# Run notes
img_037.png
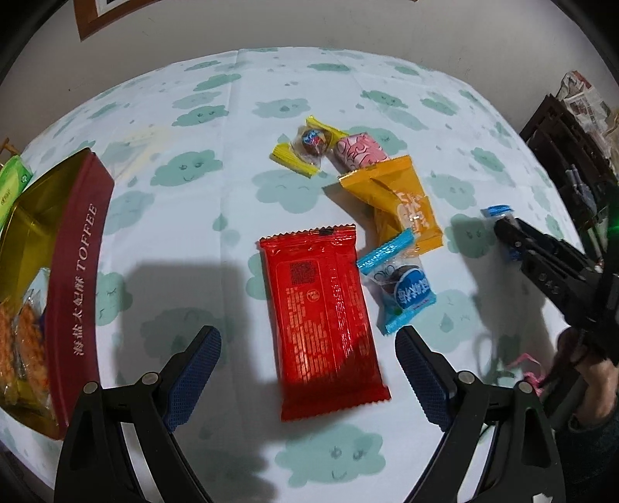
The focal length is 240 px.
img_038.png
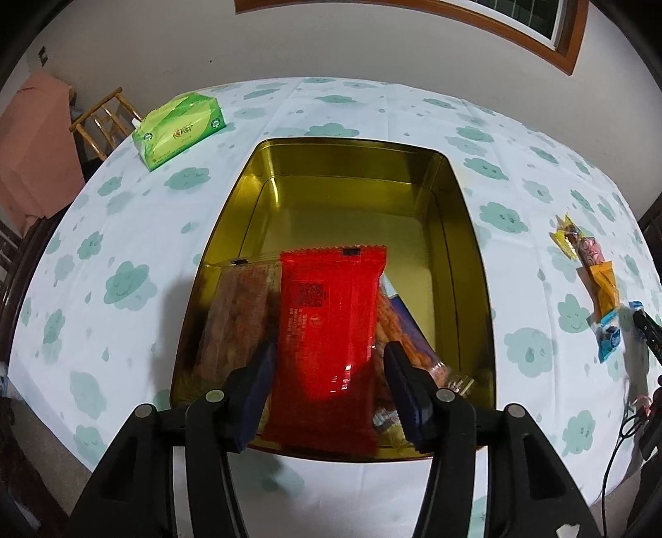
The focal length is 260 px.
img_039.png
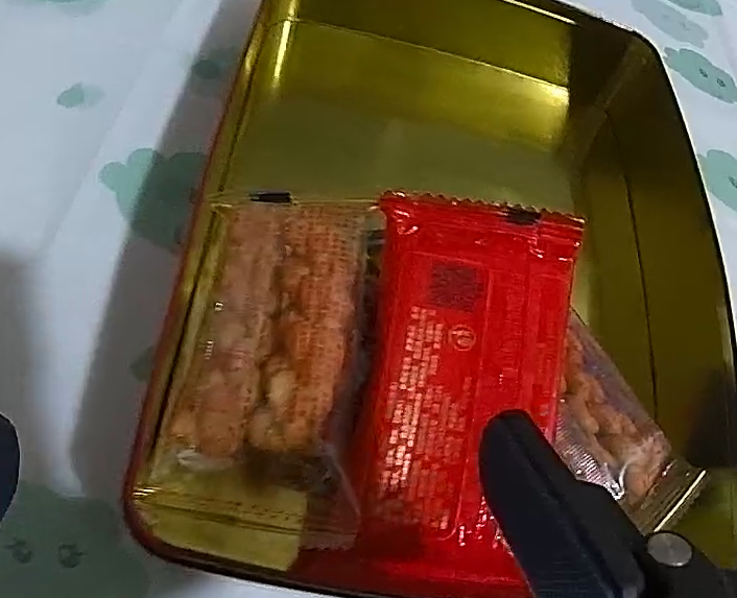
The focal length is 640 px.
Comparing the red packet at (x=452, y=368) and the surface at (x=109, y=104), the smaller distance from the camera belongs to the red packet at (x=452, y=368).
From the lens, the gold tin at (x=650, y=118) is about 260 mm away.
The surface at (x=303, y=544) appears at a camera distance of 148 mm.
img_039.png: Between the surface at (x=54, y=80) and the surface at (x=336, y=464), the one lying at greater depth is the surface at (x=54, y=80).
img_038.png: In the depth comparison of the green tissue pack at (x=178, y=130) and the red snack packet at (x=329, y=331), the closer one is the red snack packet.
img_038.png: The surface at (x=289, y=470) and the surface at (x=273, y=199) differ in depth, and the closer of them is the surface at (x=289, y=470).
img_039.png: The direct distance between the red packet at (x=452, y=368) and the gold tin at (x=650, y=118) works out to 171 mm.
